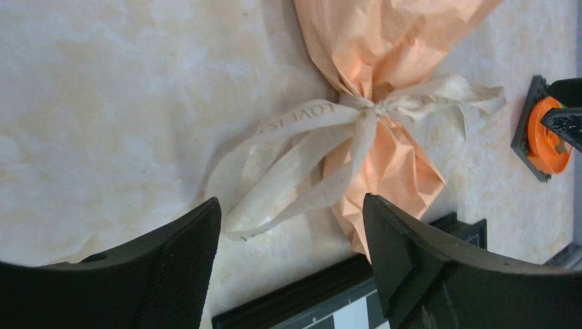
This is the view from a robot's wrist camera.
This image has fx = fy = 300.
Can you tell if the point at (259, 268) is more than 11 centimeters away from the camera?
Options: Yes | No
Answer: Yes
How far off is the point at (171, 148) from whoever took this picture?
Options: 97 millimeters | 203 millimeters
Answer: 203 millimeters
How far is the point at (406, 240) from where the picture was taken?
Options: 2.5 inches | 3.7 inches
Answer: 3.7 inches
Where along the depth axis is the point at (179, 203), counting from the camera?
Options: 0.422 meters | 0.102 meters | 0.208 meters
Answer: 0.208 meters
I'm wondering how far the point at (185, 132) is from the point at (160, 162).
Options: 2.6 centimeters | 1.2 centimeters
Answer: 2.6 centimeters
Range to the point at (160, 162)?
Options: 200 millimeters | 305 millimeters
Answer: 200 millimeters
